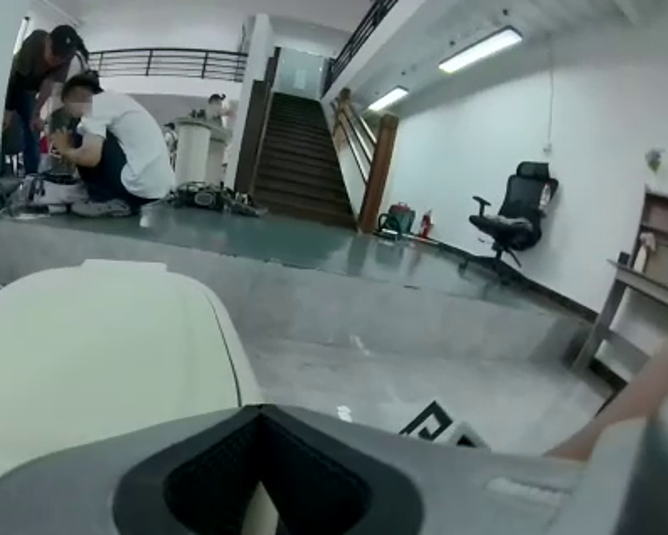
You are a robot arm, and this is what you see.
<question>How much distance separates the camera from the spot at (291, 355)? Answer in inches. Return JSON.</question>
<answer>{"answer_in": 33.0}</answer>
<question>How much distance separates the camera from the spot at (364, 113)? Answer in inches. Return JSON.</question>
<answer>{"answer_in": 186.0}</answer>
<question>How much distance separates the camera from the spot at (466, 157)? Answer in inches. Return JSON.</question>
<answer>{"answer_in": 121.9}</answer>
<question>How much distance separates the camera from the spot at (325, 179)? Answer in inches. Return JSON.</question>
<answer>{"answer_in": 128.2}</answer>
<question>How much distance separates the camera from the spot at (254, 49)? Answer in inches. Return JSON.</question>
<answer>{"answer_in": 77.2}</answer>
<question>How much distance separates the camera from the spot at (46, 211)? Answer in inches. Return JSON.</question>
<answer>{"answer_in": 26.3}</answer>
